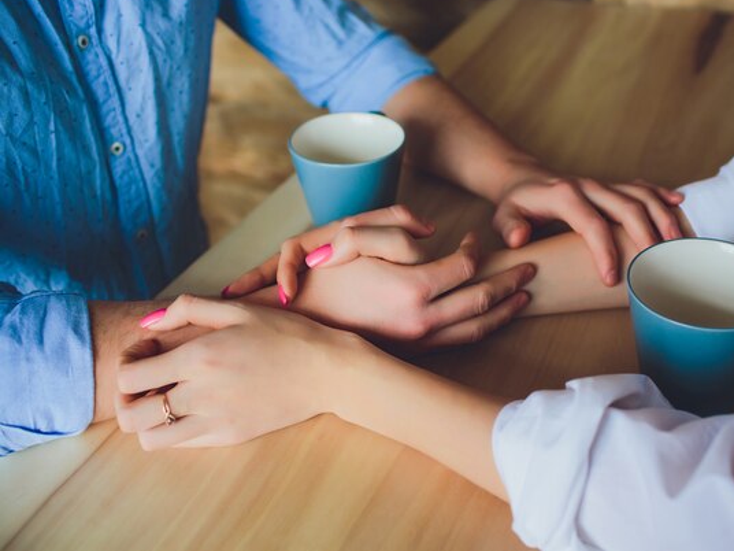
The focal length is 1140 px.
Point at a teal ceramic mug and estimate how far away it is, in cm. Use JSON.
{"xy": [703, 318], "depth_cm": 71.7}
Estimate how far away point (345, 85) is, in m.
1.01
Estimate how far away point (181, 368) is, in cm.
71.3
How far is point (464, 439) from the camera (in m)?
0.67
